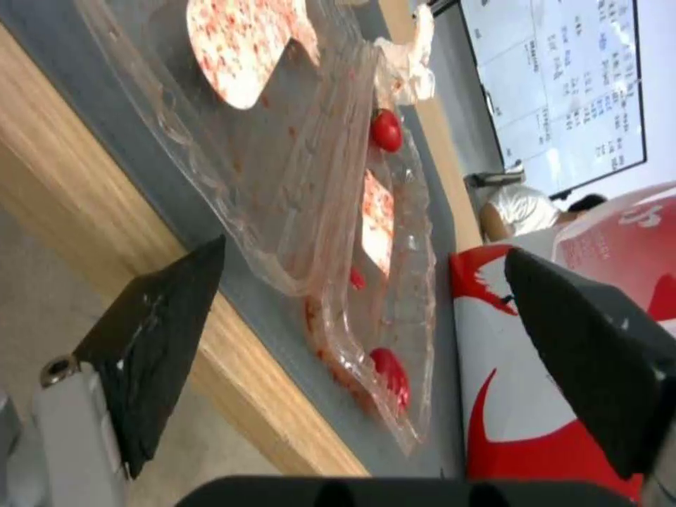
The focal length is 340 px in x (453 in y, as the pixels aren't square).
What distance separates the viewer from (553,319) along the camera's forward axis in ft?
0.311

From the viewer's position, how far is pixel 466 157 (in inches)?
129.90

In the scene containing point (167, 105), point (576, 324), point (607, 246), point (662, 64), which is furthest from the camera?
point (662, 64)

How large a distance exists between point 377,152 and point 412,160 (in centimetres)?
3.8

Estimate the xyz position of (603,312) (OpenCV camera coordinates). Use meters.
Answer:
(0.062, 0.010, 0.079)

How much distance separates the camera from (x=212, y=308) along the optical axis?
11.8cm

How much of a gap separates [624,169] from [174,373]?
3.491 m

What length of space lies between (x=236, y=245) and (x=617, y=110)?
322.0 cm

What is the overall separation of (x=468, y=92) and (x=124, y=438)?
3.314 meters

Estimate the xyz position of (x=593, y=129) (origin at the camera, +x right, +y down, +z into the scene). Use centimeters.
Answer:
(196.1, -72.2, 257.7)

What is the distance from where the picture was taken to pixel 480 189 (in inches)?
85.83

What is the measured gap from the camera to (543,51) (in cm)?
243.1

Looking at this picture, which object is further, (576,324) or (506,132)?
(506,132)

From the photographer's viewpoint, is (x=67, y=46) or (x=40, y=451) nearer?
(x=40, y=451)

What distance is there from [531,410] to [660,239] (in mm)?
150

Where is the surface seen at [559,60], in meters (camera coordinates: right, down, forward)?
(1.596, -1.050, 2.424)

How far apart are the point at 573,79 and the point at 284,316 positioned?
3052 millimetres

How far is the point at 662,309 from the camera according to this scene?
9.92 inches

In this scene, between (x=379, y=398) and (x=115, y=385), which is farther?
(x=379, y=398)

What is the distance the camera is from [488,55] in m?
2.643

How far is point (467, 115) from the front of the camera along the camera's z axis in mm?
3076

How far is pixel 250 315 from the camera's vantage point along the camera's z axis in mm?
131

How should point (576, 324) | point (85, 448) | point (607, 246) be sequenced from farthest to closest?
point (607, 246)
point (576, 324)
point (85, 448)
